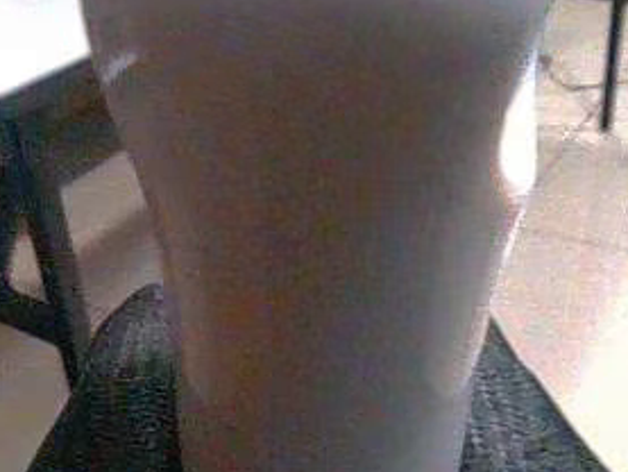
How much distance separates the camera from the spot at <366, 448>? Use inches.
Approx. 2.2 inches.
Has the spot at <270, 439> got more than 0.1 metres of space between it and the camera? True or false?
False.
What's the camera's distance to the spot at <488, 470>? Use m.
Approx. 0.067 metres.
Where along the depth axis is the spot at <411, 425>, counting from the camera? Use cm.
Approx. 5.7 centimetres.
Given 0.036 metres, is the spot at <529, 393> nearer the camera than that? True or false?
False.
